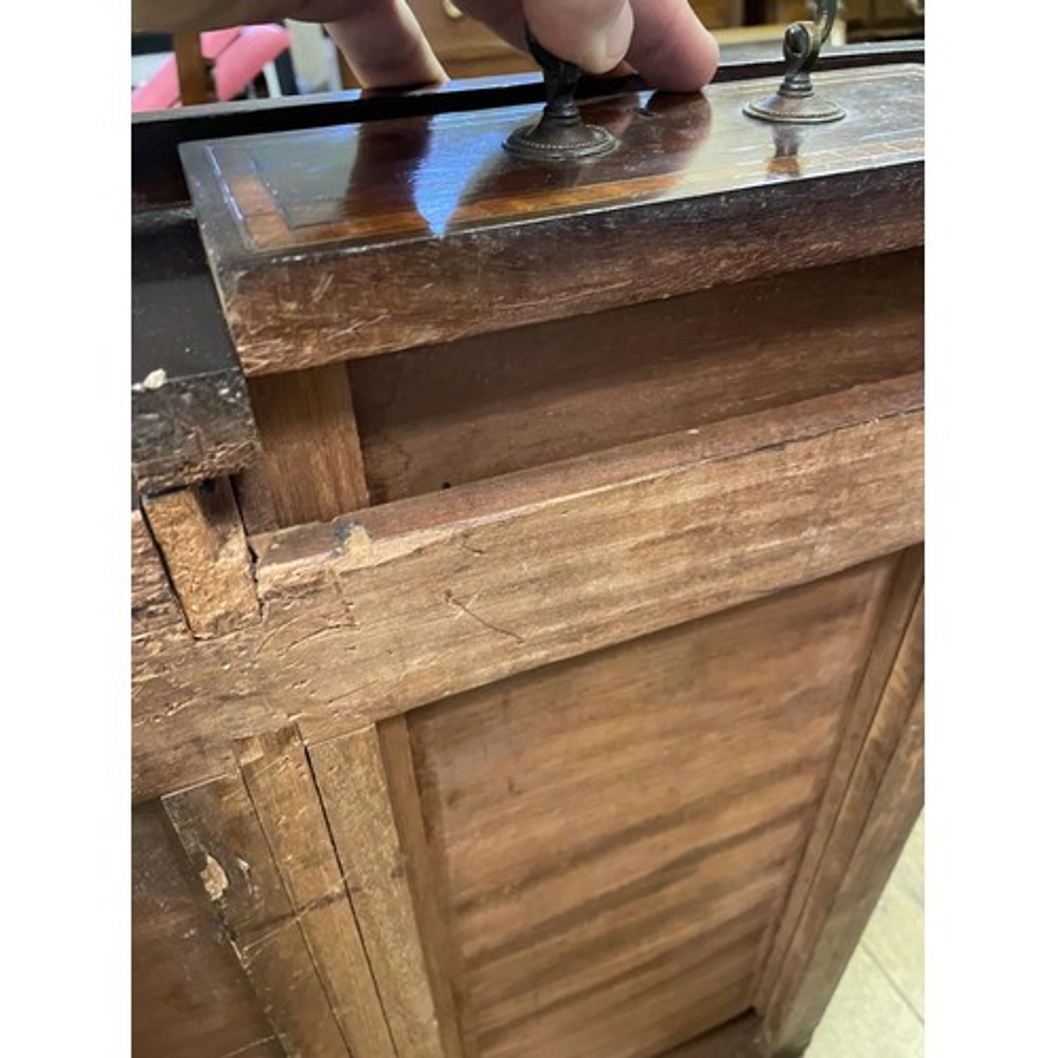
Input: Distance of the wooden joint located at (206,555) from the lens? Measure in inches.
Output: It's 15.0 inches away.
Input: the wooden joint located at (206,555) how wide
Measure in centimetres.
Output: 2.3 centimetres, roughly.
